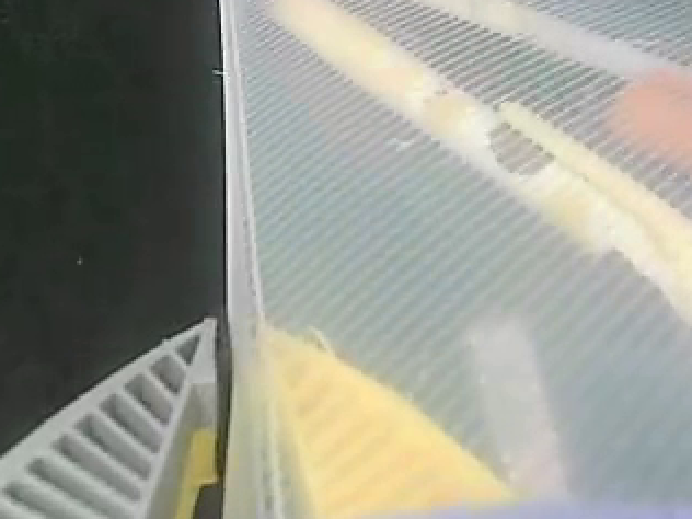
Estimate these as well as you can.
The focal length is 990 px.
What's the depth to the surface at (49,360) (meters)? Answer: 0.308
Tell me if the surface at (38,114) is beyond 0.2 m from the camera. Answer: yes
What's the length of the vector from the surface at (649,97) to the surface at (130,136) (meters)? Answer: 0.157
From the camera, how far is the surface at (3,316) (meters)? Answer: 0.307
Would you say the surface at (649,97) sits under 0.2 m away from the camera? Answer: no
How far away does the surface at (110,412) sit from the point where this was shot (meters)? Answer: 0.116
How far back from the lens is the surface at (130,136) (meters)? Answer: 0.311
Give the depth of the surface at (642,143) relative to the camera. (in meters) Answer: 0.259
